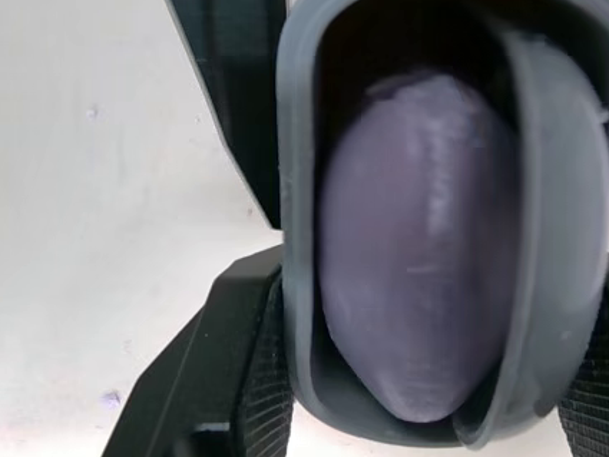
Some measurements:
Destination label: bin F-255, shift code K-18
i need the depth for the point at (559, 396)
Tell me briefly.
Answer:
6.7 cm or so.
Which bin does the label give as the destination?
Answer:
Bin F-255
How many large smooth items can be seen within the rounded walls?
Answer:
Just one.
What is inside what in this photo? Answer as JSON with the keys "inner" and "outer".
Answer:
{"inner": "purple oval object", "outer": "grey open-topped holder"}
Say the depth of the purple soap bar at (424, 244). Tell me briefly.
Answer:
That's 5.7 cm.
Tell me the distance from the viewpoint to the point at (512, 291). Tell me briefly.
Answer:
6.0 cm.
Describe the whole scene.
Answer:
A smooth purple oval object, which looks like a bar of soap, sits in a grey holder with rounded walls. Black gripper parts show around the holder. Behind them is a pale, whitish surface with a few small specks on it.
